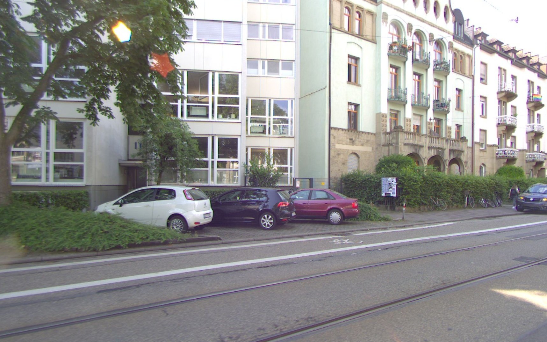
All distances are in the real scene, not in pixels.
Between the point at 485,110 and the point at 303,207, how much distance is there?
1291 inches

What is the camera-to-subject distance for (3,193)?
8.46m

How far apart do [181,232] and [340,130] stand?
1699 cm

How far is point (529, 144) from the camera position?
41289 mm

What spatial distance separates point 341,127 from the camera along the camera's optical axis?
2321cm

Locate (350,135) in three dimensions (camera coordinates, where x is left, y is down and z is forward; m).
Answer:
(-5.81, -2.51, 23.73)

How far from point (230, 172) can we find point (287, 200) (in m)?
8.45

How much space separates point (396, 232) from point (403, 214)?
6112mm

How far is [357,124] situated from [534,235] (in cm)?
1580

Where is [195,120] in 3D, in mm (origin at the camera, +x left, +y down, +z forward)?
(4669, -2867, 18642)

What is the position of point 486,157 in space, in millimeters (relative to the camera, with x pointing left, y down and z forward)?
(-23767, -1433, 35537)

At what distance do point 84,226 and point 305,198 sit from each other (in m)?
8.02

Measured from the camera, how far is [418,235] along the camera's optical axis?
9439mm

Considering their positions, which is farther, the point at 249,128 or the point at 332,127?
the point at 249,128

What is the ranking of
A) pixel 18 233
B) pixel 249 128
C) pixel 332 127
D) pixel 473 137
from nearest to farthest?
pixel 18 233 < pixel 332 127 < pixel 249 128 < pixel 473 137

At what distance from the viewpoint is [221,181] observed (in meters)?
18.9

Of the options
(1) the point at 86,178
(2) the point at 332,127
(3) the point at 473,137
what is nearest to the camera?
(1) the point at 86,178

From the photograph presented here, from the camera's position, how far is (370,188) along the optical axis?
759 inches

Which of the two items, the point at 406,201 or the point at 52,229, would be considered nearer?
the point at 52,229

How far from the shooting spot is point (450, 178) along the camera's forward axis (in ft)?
65.5

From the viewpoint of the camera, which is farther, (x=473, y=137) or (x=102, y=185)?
(x=473, y=137)

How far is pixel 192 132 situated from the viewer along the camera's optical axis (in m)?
18.6

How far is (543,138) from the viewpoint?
4456 cm
